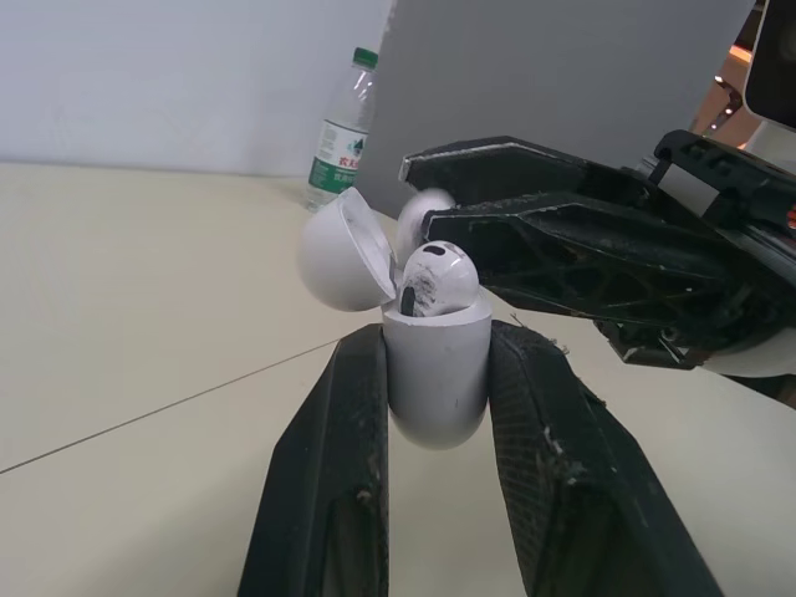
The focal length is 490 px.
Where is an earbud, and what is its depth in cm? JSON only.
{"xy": [440, 276], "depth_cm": 8.4}
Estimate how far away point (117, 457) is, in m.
0.229
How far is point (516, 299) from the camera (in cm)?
10.2
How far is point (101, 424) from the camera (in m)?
0.243
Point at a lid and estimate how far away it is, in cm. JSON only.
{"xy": [366, 59], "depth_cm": 67.4}
